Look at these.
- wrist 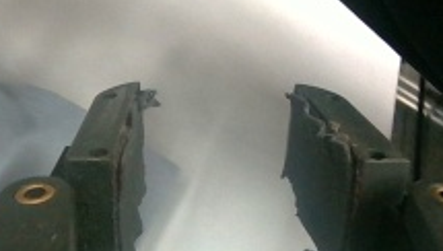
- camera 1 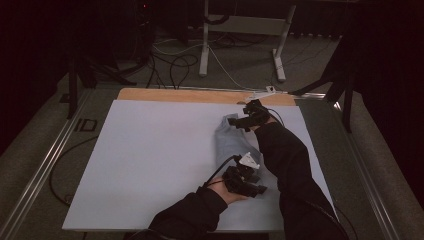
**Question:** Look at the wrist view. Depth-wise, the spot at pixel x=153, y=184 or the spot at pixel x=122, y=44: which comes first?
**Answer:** The spot at pixel x=153, y=184

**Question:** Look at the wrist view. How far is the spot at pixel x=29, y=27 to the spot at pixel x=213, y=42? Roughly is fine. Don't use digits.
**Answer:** Nine centimetres

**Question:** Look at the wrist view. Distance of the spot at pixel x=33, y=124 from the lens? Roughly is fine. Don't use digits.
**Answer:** Eighteen centimetres

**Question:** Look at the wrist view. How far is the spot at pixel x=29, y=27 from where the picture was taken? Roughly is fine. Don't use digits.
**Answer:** Twenty centimetres

